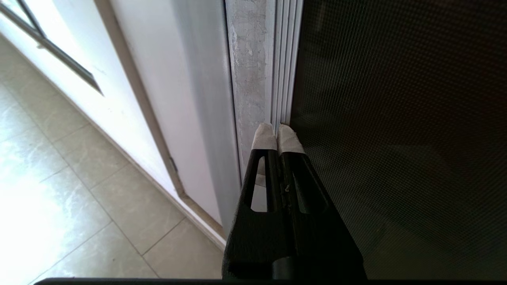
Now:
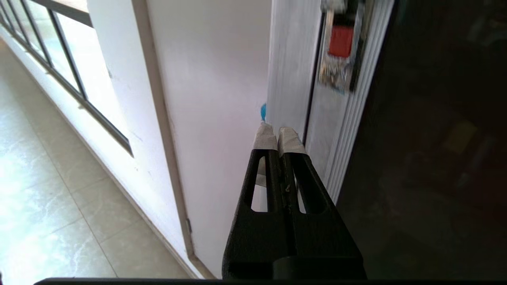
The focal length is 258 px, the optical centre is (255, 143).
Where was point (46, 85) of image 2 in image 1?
[1, 27]
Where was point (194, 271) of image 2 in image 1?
[187, 209]
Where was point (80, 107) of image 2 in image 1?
[39, 46]
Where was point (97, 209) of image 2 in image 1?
[82, 157]
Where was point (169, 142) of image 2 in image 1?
[131, 71]
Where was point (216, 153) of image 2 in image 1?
[182, 76]
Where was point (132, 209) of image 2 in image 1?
[119, 154]
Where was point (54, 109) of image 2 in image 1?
[16, 54]
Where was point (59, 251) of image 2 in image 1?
[50, 199]
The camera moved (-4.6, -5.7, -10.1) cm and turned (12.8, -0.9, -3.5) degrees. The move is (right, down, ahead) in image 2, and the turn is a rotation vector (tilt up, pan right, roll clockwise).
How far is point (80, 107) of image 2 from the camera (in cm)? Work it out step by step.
Same point in image 1: (39, 46)
Lens distortion: small
Corrected for the turn = (39, 46) rotated by (-12.8, 0.9, 3.5) degrees = (63, 97)
Shift in x = 63 - 80 = -17 px
Pixels from centre = 63 - 255 = -192 px
Depth = (focal length × move right - pixels from centre × move ahead) / shift = (258 × (-4.6) - (-192) × (-10.1)) / (-17) = (-1186.8 - 1939.2) / (-17) = -3126 / (-17) = 183.9 cm
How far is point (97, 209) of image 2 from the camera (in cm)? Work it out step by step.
Same point in image 1: (82, 157)
Lens distortion: small
Corrected for the turn = (82, 157) rotated by (-12.8, 0.9, 3.5) degrees = (80, 205)
Shift in x = 80 - 97 = -17 px
Pixels from centre = 80 - 255 = -175 px
Depth = (focal length × move right - pixels from centre × move ahead) / shift = (258 × (-4.6) - (-175) × (-10.1)) / (-17) = (-1186.8 - 1767.5) / (-17) = -2954.3 / (-17) = 173.8 cm
